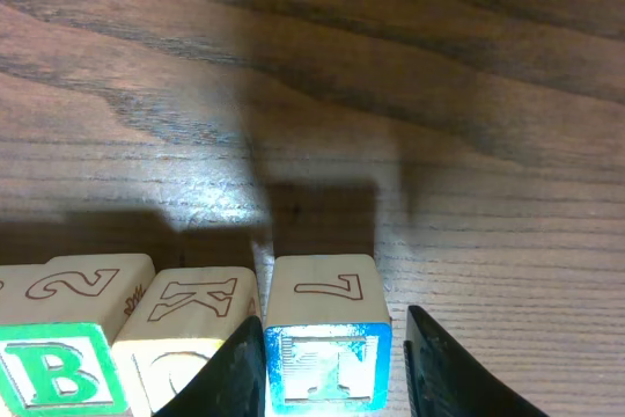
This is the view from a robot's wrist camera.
[request] fingertips to the cube at (x=329, y=326), full move in tool frame pls
No need to be exact.
[reply] right: 0 centimeters, then up: 1 centimeter, then back: 1 centimeter
